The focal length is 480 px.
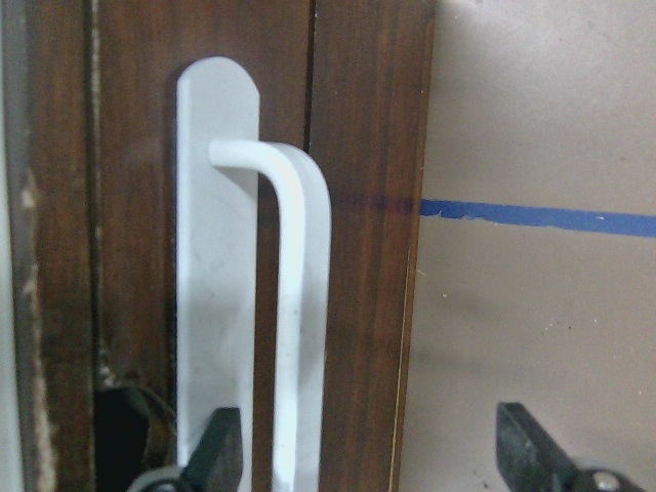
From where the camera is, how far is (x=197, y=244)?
0.125 metres

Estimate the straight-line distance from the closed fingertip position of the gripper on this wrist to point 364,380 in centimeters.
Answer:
7.6

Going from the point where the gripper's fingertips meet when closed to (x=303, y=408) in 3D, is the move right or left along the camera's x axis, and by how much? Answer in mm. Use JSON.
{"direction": "left", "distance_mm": 19}

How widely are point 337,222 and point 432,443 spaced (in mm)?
163

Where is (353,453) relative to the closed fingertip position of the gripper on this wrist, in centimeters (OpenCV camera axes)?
(-0.1, 4.4, 7.4)

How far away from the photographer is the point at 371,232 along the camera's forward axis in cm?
22.3

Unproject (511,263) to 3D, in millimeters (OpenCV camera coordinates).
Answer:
(95, 8, 248)

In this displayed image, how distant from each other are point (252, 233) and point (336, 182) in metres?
0.060

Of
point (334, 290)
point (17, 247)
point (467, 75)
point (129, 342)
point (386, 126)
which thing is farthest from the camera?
point (467, 75)

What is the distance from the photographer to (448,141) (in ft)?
0.856

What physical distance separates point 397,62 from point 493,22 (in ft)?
0.203

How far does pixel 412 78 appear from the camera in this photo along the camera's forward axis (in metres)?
0.241

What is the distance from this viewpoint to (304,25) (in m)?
0.161

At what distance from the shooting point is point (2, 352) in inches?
3.89

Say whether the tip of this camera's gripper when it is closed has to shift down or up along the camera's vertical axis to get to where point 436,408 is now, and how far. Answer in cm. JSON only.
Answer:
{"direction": "down", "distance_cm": 3.6}

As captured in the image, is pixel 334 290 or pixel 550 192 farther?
pixel 550 192

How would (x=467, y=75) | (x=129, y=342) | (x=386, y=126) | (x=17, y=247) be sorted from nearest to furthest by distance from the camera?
(x=17, y=247)
(x=129, y=342)
(x=386, y=126)
(x=467, y=75)

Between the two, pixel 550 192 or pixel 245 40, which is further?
pixel 550 192

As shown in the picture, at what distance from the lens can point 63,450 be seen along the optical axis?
0.105 metres

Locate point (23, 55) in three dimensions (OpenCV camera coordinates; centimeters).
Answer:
(-5.8, -3.6, 8.9)

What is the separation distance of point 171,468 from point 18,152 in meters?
0.091

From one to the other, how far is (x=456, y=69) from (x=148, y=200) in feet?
0.649

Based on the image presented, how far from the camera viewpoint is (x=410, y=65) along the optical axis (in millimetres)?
237

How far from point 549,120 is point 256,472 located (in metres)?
0.205

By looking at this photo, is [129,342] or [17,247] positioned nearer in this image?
[17,247]

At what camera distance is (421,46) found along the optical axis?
0.247m

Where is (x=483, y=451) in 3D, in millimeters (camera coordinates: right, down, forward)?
(86, 113, 265)
